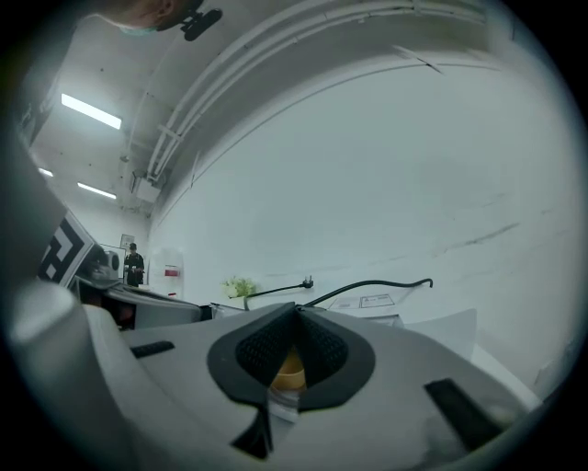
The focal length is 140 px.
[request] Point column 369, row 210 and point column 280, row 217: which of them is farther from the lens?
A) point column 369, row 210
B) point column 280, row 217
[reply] B
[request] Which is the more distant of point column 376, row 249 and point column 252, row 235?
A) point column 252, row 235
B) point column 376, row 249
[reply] A
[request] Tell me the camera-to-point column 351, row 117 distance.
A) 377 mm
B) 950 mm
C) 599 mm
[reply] C
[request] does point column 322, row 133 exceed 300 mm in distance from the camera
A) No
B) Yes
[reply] B
